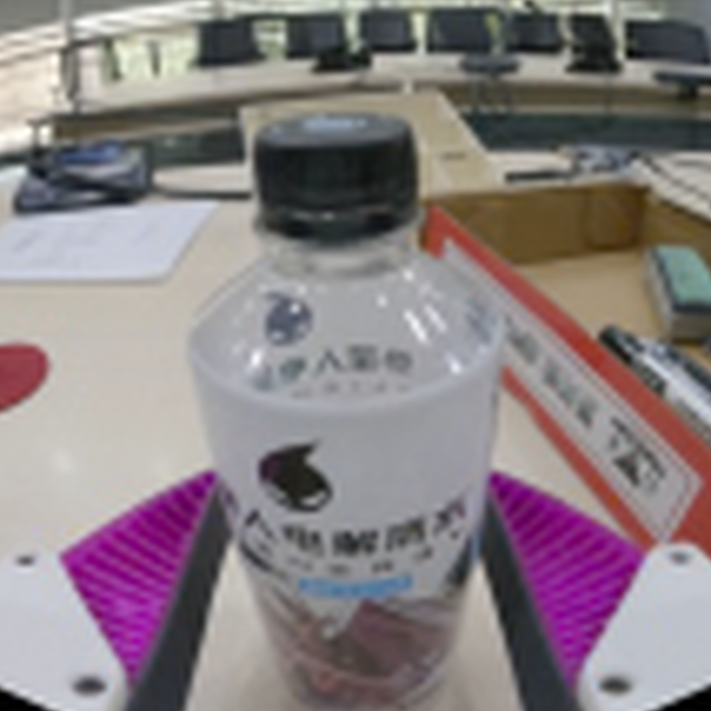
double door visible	no
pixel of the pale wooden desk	(76,368)
